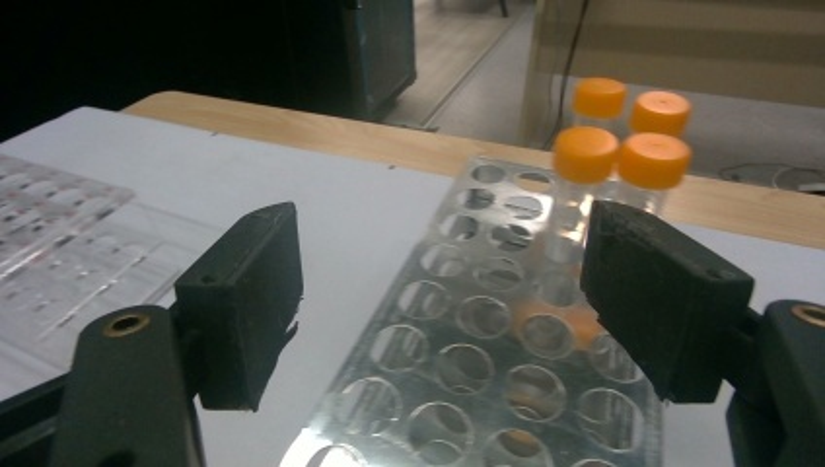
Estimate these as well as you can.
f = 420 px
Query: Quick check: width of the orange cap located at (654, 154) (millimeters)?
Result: about 23 millimetres
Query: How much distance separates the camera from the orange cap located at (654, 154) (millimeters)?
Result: about 144 millimetres
